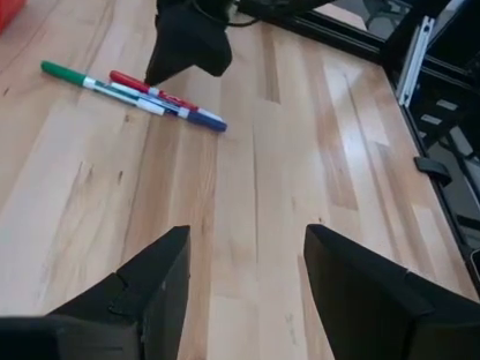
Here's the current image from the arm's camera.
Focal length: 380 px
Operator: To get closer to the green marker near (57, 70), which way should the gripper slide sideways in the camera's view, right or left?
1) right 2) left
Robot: 2)
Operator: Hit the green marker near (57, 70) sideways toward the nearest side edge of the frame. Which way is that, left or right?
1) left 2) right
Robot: 1)
